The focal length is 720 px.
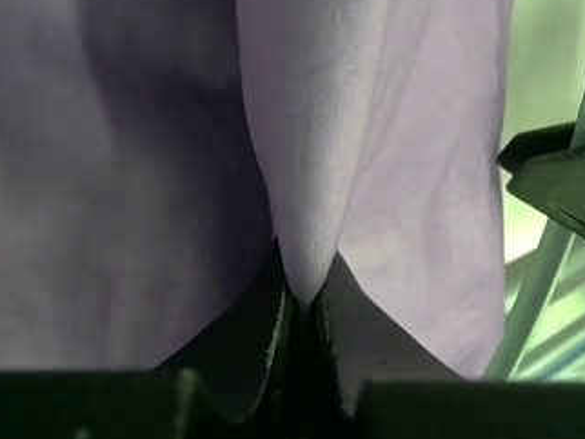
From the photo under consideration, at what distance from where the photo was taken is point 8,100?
5.40 inches

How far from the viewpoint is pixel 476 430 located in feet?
0.11

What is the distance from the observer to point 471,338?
0.949 ft

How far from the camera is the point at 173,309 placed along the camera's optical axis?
0.595 ft

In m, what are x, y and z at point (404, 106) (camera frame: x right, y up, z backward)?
(0.036, 0.037, -0.226)

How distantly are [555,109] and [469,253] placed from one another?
72 millimetres

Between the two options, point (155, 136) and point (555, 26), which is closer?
point (155, 136)

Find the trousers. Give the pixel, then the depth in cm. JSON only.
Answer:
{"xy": [6, 17], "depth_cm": 13.2}

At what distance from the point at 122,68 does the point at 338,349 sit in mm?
90

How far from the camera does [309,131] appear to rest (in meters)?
0.12

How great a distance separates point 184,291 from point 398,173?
8.8 centimetres

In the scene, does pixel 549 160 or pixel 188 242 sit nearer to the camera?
pixel 188 242

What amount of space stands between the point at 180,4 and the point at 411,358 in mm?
101

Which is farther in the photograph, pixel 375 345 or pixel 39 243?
pixel 39 243

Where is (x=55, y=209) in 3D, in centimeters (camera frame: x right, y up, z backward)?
(-5.0, 0.2, -15.2)

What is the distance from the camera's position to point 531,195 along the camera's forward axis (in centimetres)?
21.6

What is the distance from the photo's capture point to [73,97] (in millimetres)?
146

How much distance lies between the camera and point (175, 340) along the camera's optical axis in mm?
185
